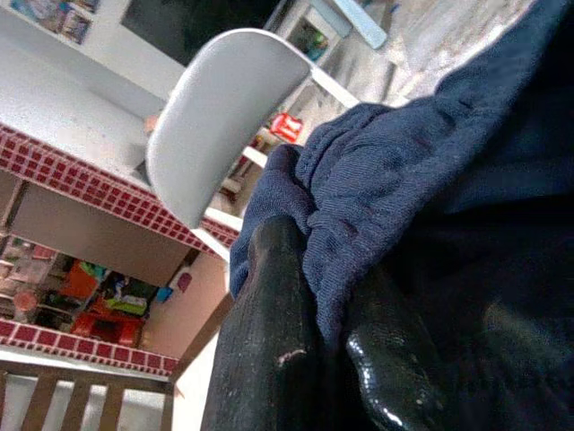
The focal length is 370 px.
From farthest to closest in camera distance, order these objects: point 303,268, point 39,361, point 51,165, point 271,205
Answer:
point 51,165
point 39,361
point 271,205
point 303,268

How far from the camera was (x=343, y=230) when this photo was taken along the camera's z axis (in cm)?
7.0

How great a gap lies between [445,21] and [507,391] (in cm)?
150.8

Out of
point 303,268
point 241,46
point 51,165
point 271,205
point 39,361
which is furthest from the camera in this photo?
point 51,165

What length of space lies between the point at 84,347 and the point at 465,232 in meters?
1.17

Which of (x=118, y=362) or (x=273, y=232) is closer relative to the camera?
(x=273, y=232)

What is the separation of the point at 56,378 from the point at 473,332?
3.550 ft

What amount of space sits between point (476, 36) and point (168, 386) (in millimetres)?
1377

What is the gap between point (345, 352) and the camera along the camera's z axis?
59 millimetres

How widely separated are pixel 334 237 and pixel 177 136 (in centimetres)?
71.1

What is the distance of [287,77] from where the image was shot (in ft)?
2.07

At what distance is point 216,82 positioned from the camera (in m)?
0.66

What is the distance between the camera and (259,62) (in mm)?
626

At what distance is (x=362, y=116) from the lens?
0.345ft

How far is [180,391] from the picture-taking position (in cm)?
87.4

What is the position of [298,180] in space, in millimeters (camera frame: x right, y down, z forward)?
(2, -11, 111)

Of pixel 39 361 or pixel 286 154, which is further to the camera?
pixel 39 361

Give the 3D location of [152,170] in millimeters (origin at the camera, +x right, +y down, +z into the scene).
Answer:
(-288, -96, 756)

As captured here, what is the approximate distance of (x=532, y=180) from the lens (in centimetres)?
9.4

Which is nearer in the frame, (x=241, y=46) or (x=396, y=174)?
(x=396, y=174)

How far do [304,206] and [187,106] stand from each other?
2.175ft

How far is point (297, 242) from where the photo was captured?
7.9cm

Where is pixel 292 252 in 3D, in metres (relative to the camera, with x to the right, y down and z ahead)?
(0.000, 0.007, 0.074)
